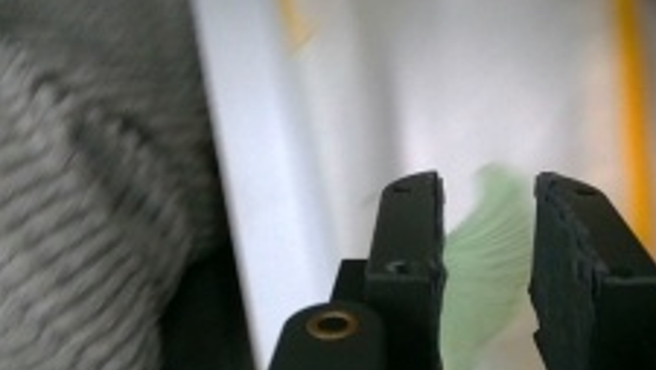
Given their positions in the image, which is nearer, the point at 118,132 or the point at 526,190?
the point at 526,190

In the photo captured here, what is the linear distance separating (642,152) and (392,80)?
0.07 meters

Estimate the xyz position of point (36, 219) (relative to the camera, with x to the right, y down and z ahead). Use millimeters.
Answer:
(-73, 9, 174)

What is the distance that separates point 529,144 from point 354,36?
0.06m

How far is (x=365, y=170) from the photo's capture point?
163 millimetres

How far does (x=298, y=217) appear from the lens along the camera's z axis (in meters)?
0.16

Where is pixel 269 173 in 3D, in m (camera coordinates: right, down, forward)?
(-0.014, -0.003, 0.169)

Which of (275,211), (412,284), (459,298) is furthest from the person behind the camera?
(275,211)

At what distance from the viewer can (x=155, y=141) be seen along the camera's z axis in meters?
0.21

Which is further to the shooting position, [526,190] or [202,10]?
[202,10]

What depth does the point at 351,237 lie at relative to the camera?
15.7cm

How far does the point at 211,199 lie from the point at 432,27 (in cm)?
9.5

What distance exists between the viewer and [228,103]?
0.18m

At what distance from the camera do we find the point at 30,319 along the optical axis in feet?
0.57

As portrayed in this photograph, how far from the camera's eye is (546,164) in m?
0.15

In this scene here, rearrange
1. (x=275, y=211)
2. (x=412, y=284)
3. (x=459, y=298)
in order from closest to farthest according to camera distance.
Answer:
(x=412, y=284) → (x=459, y=298) → (x=275, y=211)

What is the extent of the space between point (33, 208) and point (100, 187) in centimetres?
1.7

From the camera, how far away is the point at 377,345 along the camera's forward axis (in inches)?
2.61

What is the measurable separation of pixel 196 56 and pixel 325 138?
0.338 ft

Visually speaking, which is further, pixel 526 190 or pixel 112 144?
pixel 112 144

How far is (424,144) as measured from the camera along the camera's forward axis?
0.16 meters

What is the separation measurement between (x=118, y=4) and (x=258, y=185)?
0.383ft

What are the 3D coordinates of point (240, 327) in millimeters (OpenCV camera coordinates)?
(-29, 48, 222)
